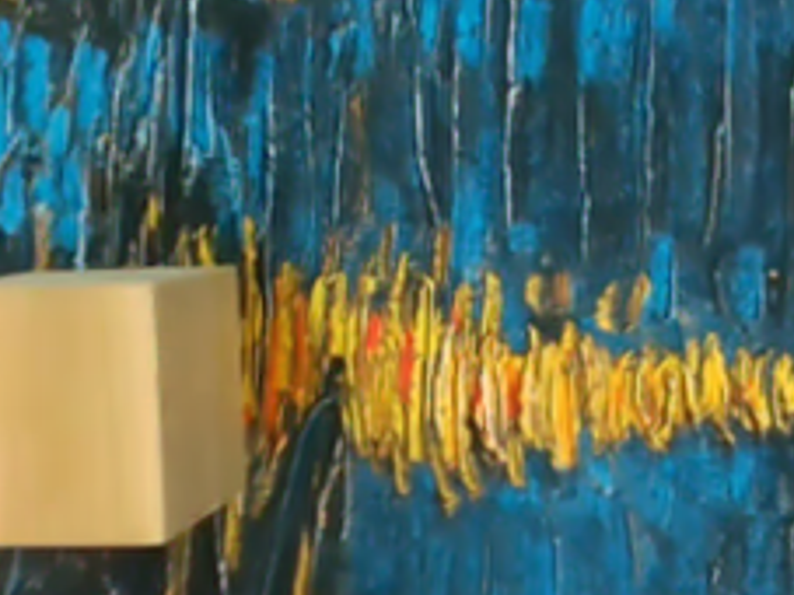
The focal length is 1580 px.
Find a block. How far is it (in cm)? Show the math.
Position in the image: (78, 362)
Edges: (76, 275), (90, 548)
Size in pixels = √((90 − 76)² + (548 − 275)²) = 273 px
Actual size ≈ 6.3 cm
Depth = focal length × actual size ÷ size in pixels = 1580 × 6.3 ÷ 273 = 36.5 cm
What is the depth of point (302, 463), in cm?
42.0
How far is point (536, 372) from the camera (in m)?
0.404
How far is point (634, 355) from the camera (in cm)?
40.1
